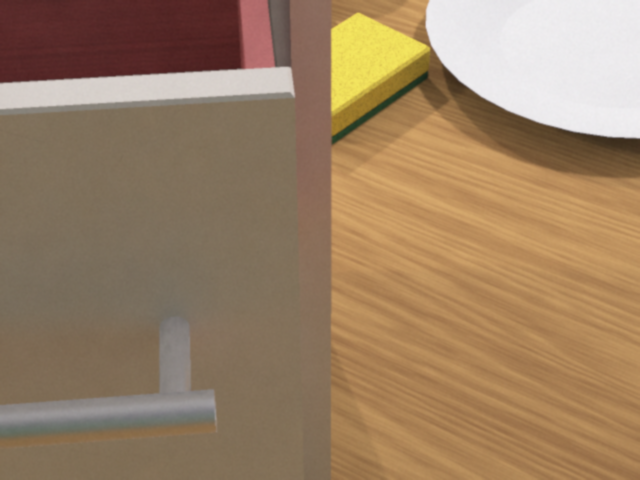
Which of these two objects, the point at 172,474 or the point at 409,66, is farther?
the point at 409,66

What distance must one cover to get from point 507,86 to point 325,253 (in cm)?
37.4

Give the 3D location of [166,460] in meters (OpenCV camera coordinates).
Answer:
(-0.046, 0.066, 0.372)

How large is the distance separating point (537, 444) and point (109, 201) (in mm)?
378

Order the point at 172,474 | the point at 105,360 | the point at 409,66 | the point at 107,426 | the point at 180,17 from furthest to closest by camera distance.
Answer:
1. the point at 409,66
2. the point at 180,17
3. the point at 172,474
4. the point at 105,360
5. the point at 107,426

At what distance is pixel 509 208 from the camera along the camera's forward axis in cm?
75.6

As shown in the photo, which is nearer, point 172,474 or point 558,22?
point 172,474

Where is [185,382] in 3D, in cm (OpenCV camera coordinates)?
(-3.4, 3.6, 31.5)

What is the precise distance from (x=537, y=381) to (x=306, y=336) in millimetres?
181

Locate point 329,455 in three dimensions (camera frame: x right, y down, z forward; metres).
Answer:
(0.004, 0.101, 0.582)

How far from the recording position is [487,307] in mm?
695

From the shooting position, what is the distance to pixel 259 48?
349mm

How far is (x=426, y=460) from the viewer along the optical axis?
2.027 ft

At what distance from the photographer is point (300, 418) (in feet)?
1.20

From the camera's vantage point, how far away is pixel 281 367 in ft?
1.14

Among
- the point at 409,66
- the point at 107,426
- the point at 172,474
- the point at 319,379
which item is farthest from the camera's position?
the point at 409,66

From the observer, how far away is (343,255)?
0.73 m

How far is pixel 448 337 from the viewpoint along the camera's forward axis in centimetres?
67.8

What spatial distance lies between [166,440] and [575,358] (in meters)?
0.35

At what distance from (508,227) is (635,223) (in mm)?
77

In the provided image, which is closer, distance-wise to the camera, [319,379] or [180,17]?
[180,17]

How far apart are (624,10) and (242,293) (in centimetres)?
65.7

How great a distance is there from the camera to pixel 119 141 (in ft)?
0.95
